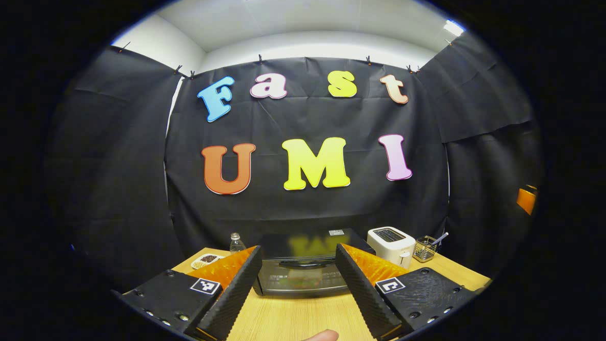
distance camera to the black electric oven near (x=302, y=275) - 329 mm.
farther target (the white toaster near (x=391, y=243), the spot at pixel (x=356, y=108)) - The spot at pixel (x=356, y=108).
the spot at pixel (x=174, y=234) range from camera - 653 mm.
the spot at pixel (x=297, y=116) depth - 858 mm.
